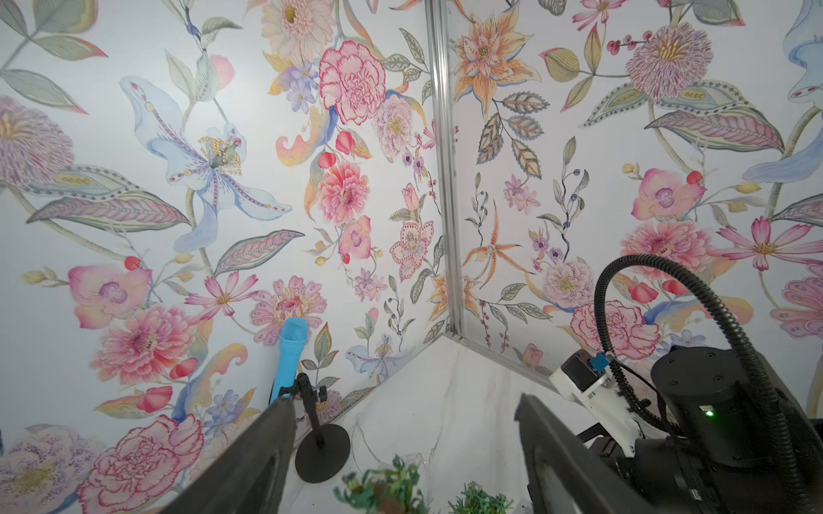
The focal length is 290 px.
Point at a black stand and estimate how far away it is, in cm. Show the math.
Position in the image: (324, 448)
Opposite edges: (303, 373), (328, 478)
Apparent span = √((328 - 303)² + (478 - 373)²) = 108 px
Physical span ≈ 20.2 cm
Depth = focal length × physical span / apparent span = 290 × 20.2 / 108 = 54.2 cm
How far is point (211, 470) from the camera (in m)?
0.07
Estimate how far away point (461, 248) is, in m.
0.87
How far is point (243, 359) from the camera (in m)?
0.54
